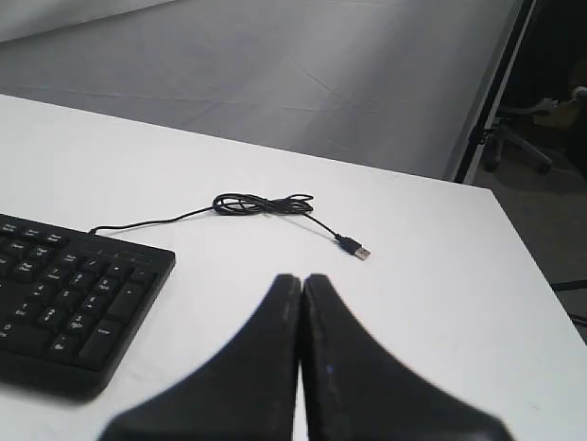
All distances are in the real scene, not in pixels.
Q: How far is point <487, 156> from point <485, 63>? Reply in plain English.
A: Roughly 156.4 centimetres.
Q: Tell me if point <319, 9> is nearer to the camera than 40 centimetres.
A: no
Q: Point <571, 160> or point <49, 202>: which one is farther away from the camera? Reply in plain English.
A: That would be point <571, 160>.
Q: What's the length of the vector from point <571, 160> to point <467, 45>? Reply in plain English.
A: 186.5 centimetres
